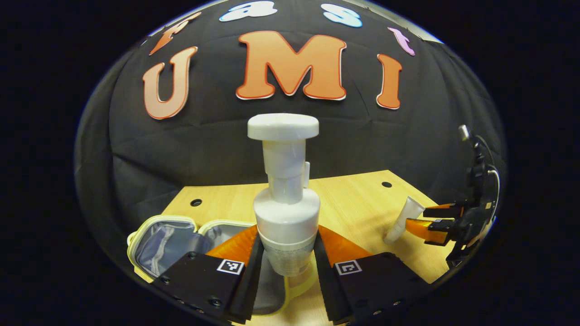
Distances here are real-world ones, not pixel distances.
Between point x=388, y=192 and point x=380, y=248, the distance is 32.0 centimeters.
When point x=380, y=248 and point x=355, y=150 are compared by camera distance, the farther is point x=355, y=150.
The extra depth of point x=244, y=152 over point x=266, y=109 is 9.5 centimeters.
